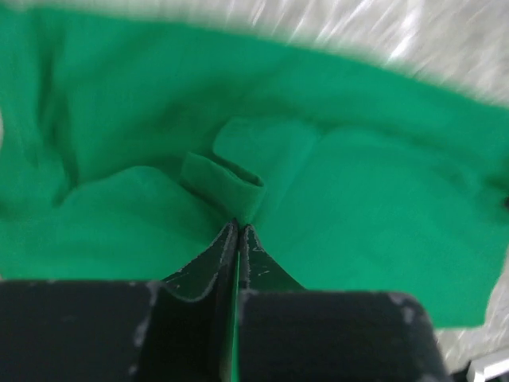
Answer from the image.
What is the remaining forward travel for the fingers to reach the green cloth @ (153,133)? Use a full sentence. Along the gripper's pointing direction, the green cloth @ (153,133) lies ahead of the fingertips by 9.5 centimetres.
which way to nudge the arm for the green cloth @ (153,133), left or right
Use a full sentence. In this image, the green cloth @ (153,133) sits on the gripper's left.
